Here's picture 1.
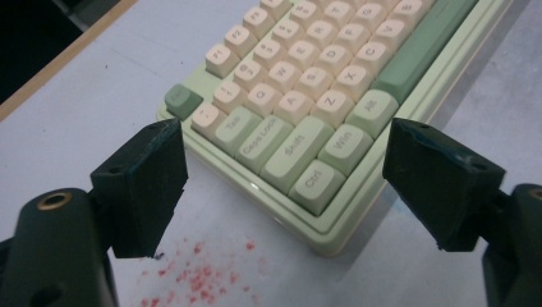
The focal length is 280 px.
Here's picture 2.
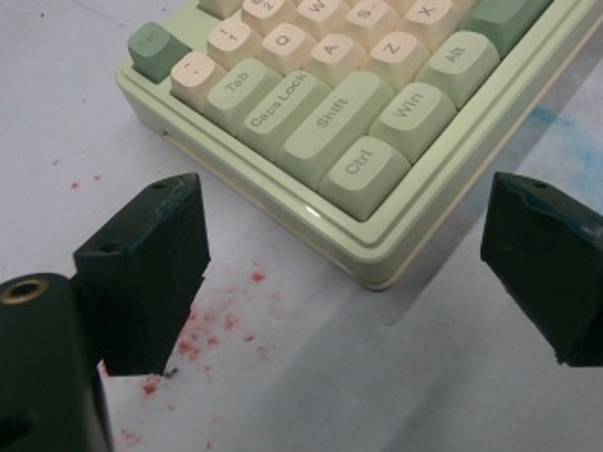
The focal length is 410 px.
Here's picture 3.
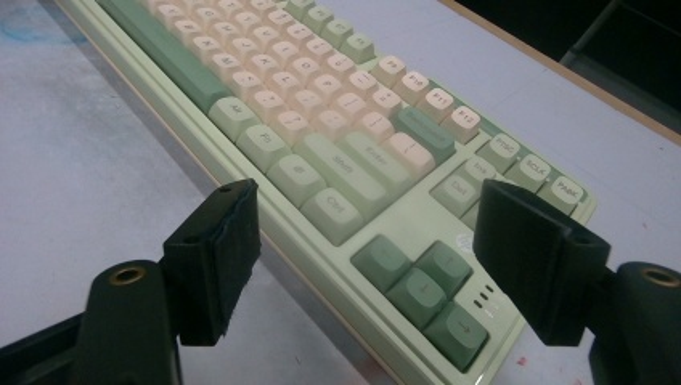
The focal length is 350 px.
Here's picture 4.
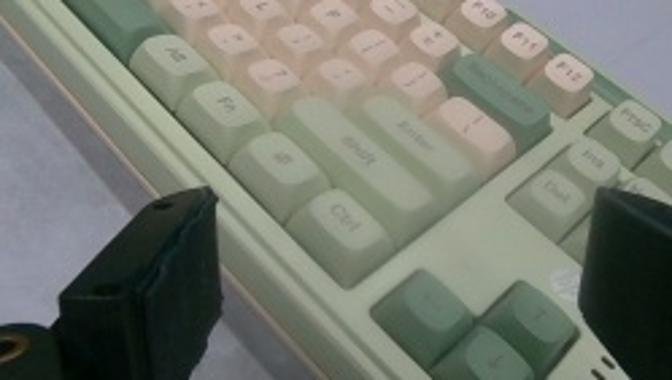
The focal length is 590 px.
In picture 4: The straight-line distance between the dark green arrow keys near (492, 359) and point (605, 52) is 22.2 centimetres.
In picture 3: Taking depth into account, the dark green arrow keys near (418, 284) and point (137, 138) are 15.5 centimetres apart.
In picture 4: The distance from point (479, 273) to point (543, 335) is 2.3 centimetres.
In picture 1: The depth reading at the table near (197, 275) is 15.1 centimetres.
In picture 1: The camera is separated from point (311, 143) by 13.4 centimetres.
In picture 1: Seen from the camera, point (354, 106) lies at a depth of 14.3 centimetres.
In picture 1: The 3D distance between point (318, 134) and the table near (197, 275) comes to 10.0 centimetres.
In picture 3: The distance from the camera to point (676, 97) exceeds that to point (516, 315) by 113.0 centimetres.
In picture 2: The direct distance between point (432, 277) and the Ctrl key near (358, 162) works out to 4.2 centimetres.
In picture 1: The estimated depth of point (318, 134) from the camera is 13.6 centimetres.
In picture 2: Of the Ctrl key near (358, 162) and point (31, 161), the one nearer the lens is the Ctrl key near (358, 162).
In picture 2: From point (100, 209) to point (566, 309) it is 17.6 centimetres.
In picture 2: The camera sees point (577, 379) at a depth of 10.0 centimetres.
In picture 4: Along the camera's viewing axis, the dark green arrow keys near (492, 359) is 12.7 centimetres out.
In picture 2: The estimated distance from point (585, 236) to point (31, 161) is 23.9 centimetres.
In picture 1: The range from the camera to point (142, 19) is 32.7 centimetres.
